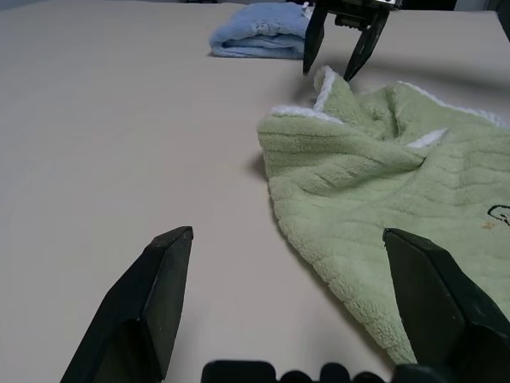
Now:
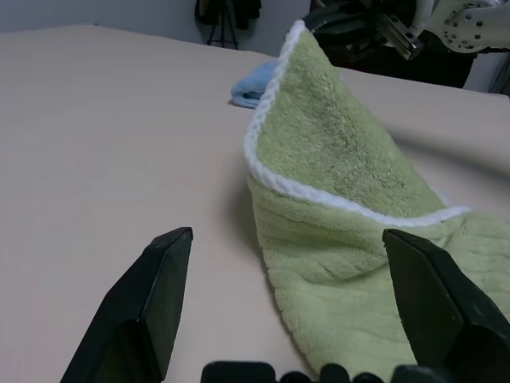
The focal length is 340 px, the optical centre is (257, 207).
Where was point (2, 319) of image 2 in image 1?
[9, 259]
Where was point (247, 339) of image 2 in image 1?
[242, 248]
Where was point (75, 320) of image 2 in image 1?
[77, 253]
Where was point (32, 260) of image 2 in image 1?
[28, 208]
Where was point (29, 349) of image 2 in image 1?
[38, 280]
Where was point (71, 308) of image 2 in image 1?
[72, 243]
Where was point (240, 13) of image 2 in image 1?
out of view
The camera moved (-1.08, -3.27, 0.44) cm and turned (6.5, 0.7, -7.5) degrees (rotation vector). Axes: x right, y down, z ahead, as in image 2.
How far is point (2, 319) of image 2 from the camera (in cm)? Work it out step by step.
Match in image 1: (9, 259)
Lens distortion: small
Without the rotation = (9, 259) rotated by (-6.5, -0.7, 7.5) degrees = (-10, 265)
Parallax in y = 265 − 319 = -54 px
Pixels from centre = 265 − 207 = 58 px
Depth = (focal length × move down − pixels from centre × move ahead) / parallax = (340 × (-3.27) − 58 × 0.44) / (-54) = (-1111.8 − 25.52) / (-54) = -1137.32 / (-54) = 21.1 cm
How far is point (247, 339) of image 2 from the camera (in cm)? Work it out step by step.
Match in image 1: (242, 248)
Lens distortion: small
Without the rotation = (242, 248) rotated by (-6.5, -0.7, 7.5) degrees = (230, 285)
Parallax in y = 285 − 339 = -54 px
Pixels from centre = 285 − 207 = 78 px
Depth = (focal length × move down − pixels from centre × move ahead) / parallax = (340 × (-3.27) − 78 × 0.44) / (-54) = (-1111.8 − 34.32) / (-54) = -1146.12 / (-54) = 21.2 cm
